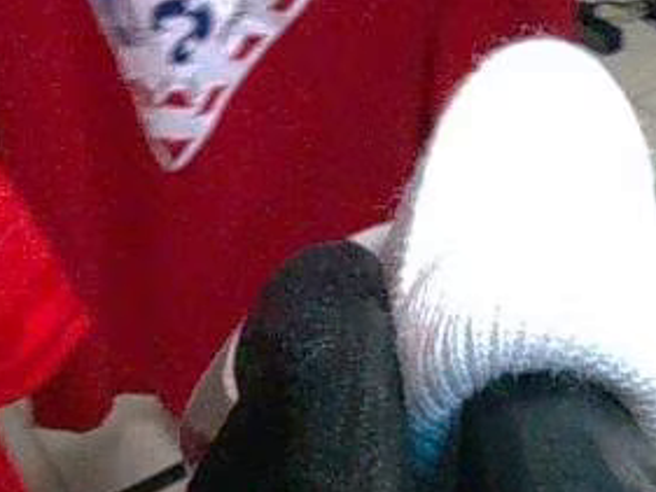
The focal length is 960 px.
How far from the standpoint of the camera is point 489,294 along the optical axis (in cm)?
6.9

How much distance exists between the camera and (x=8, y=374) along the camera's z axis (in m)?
0.413

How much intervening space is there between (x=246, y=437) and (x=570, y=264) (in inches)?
1.07

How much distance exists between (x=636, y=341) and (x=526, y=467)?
0.044 feet

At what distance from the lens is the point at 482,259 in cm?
7.1

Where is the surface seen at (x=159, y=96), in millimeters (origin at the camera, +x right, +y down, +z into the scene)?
(-108, -96, 611)

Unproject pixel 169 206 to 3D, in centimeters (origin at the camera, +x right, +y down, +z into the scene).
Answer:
(-11.0, -2.8, 66.5)

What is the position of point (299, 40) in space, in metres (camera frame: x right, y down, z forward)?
(-0.017, -0.126, 0.580)

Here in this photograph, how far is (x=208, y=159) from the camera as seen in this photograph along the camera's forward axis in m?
0.637

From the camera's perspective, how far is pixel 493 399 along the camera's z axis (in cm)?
6.7

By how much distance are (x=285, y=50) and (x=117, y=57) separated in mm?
110

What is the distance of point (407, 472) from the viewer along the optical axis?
6.5 centimetres

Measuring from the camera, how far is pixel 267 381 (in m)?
0.073

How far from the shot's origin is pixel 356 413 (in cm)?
6.7

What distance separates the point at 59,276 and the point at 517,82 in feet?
1.180

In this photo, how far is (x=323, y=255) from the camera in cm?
8.9
